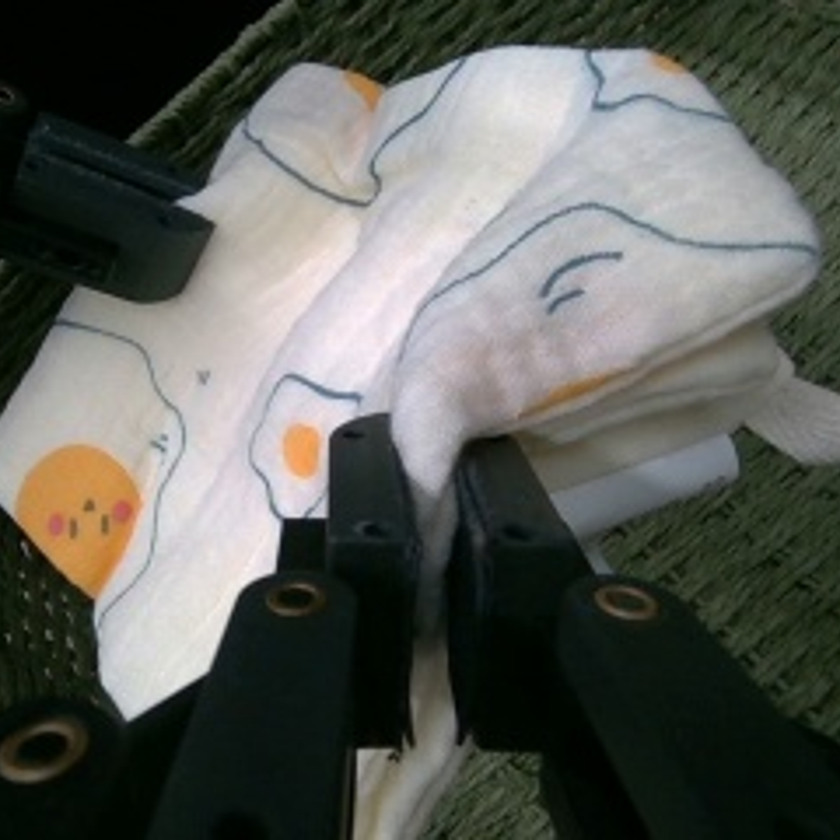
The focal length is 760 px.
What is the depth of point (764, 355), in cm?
10.3
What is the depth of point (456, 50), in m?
0.288
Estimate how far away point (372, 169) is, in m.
0.165
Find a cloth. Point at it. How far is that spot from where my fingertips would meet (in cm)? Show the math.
Where the fingertips would meet: at (398, 464), depth ~ 11.2 cm
Cloth: at (512, 253), depth ~ 10.9 cm
Ahead = object depth - fingertip depth = 10.9 - 11.2 = -0.3 cm
Right of the fingertips ~ 1.6 cm
Down from the fingertips ~ -3.0 cm
Straight-line distance = sqrt(ahead**2 + right**2 + down**2) = sqrt((-0.3)**2 + 1.6**2 + (-3.0)**2) = 3.4 cm
